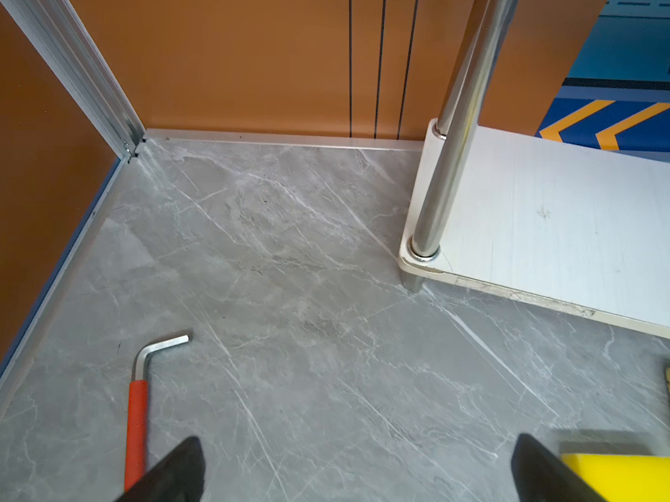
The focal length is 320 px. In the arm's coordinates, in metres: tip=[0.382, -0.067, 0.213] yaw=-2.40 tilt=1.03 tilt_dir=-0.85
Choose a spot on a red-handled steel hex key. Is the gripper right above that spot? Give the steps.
Red-handled steel hex key: pixel (137, 412)
Spot straight below the gripper: (350, 472)
Error right in the image ≈ -0.182 m
Error up in the image ≈ 0.042 m
Image right, in the arm's axes = (cos(yaw), sin(yaw)) = (cos(-2.40), sin(-2.40)) = (-0.737, -0.675)
Image up, in the arm's axes = (-sin(yaw), cos(yaw)) = (0.675, -0.737)
Move = error right × image right + error up × image up = -0.182 × (-0.737, -0.675) + 0.042 × (0.675, -0.737) = (0.162, 0.092) m
Goal = tip + move = (0.382, -0.067) + (0.162, 0.092) = (0.544, 0.025) m
Distance to move = √(0.162² + 0.092²) = 0.186 m
Lined up (within 0.02 m)? 0.186 ≥ 0.02, so no
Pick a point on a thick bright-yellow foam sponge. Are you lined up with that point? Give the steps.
Thick bright-yellow foam sponge: pixel (652, 494)
Spot straight below the gripper: (350, 472)
Error right in the image ≈ 0.230 m
Error up in the image ≈ -0.014 m
Image right, in the arm's axes = (cos(yaw), sin(yaw)) = (cos(-2.40), sin(-2.40)) = (-0.737, -0.675)
Image up, in the arm's axes = (-sin(yaw), cos(yaw)) = (0.675, -0.737)
Move = error right × image right + error up × image up = 0.230 × (-0.737, -0.675) + (-0.014) × (0.675, -0.737) = (-0.179, -0.145) m
Goal = tip + move = (0.382, -0.067) + (-0.179, -0.145) = (0.203, -0.212) m
Distance to move = √((-0.179)² + (-0.145)²) = 0.230 m
Lined up (within 0.02 m)? 0.230 ≥ 0.02, so no
